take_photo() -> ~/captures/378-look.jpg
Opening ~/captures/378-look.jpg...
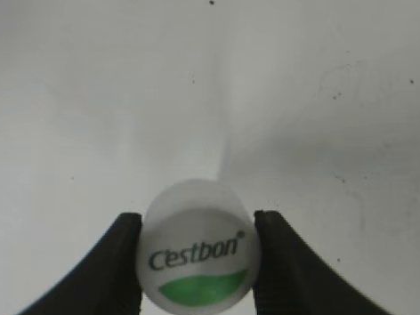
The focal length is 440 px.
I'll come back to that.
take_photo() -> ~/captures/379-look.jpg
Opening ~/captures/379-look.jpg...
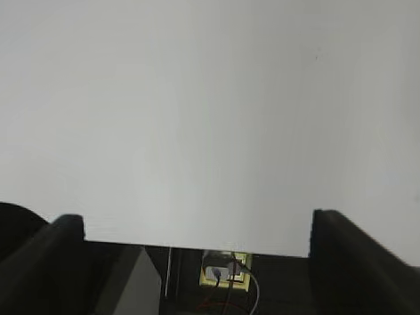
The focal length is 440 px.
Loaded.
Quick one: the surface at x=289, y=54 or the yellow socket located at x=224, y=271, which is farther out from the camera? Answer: The yellow socket located at x=224, y=271.
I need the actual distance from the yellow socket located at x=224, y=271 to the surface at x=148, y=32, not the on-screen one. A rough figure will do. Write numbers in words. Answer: Thirty-two inches.
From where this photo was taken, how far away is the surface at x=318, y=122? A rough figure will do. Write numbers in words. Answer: Twelve inches.
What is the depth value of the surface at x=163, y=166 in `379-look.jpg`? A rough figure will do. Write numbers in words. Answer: Thirteen inches.
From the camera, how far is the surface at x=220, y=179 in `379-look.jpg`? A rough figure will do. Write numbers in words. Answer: Thirteen inches.
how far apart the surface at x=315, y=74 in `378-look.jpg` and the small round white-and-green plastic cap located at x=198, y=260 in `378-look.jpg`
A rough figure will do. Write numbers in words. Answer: Three inches.
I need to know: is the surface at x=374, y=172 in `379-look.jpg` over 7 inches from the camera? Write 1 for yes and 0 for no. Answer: 1
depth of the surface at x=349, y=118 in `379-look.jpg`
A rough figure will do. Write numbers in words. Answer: Twelve inches.
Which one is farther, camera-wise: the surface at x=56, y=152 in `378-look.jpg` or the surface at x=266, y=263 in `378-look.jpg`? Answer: The surface at x=56, y=152 in `378-look.jpg`.
